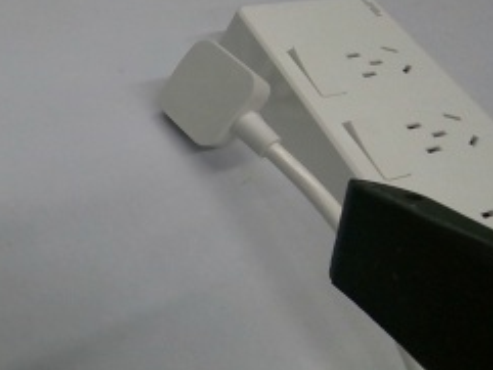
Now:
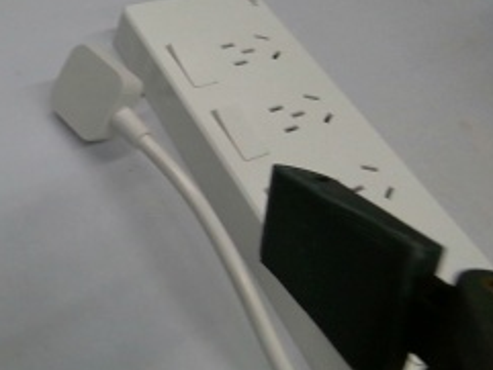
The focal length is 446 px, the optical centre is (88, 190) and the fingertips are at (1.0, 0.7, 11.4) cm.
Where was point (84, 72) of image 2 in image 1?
[205, 71]
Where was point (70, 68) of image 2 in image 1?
[187, 66]
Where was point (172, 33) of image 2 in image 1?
[293, 39]
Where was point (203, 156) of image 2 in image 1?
[331, 172]
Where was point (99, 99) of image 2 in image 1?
[221, 101]
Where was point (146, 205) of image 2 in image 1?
[265, 222]
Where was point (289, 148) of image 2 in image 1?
[433, 170]
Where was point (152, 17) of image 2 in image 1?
[269, 20]
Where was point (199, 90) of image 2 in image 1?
[327, 100]
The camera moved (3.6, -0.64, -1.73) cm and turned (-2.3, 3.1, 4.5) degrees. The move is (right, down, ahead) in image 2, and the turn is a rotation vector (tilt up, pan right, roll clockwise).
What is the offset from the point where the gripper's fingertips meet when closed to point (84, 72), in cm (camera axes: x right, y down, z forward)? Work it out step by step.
Match in image 1: (205, 71)
Lens distortion: small
With the camera's turn undone = (205, 71) rotated by (2.3, -3.1, -4.5) degrees = (170, 45)
Parallax in x = 170 - 84 = 86 px
Pixels from centre = 170 - 88 = 82 px
Depth = (focal length × move right - pixels from centre × move ahead) / parallax = (446 × 3.6 - 82 × (-1.73)) / 86 = (1605.6 - (-141.86)) / 86 = 1747.46 / 86 = 20.3 cm
Right of the camera = (x - centre x) × depth / focal length = (84 - 88) × 20.3 / 446 = -0.2 cm
Down from the camera = (y - centre y) × depth / focal length = (72 - 190) × 20.3 / 446 = -5.4 cm
Offset = (right, down, depth) - fingertips = (-0.2, -5.4, 20.3) - (1.0, 0.7, 11.4) = (-1.2, -6.1, 8.9) cm
Between the fingers? no
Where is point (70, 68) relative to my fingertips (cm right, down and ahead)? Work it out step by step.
Match in image 1: (187, 66)
Lens distortion: small
With the camera's turn undone = (187, 66) rotated by (2.3, -3.1, -4.5) degrees = (152, 41)
Parallax in x = 152 - 70 = 82 px
Pixels from centre = 152 - 88 = 64 px
Depth = (focal length × move right - pixels from centre × move ahead) / parallax = (446 × 3.6 - 64 × (-1.73)) / 82 = (1605.6 - (-110.72)) / 82 = 1716.32 / 82 = 20.9 cm
Right of the camera = (x - centre x) × depth / focal length = (70 - 88) × 20.9 / 446 = -0.8 cm
Down from the camera = (y - centre y) × depth / focal length = (68 - 190) × 20.9 / 446 = -5.7 cm
Offset = (right, down, depth) - fingertips = (-0.8, -5.7, 20.9) - (1.0, 0.7, 11.4) = (-1.8, -6.4, 9.5) cm
Between the fingers? no
